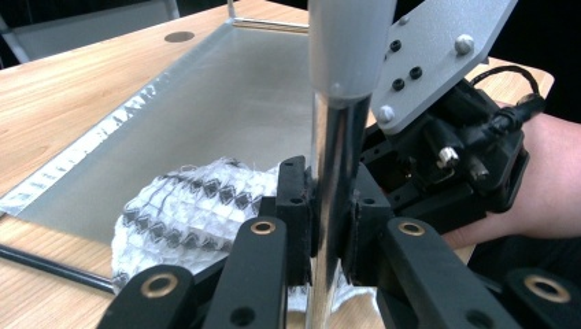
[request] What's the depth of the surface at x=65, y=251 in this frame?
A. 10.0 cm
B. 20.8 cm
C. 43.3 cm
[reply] B. 20.8 cm
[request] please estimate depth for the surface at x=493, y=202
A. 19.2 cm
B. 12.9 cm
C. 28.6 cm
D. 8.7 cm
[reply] B. 12.9 cm
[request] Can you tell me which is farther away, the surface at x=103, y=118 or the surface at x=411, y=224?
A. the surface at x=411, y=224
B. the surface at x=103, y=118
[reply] B. the surface at x=103, y=118
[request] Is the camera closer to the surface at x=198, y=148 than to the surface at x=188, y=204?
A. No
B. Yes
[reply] A. No
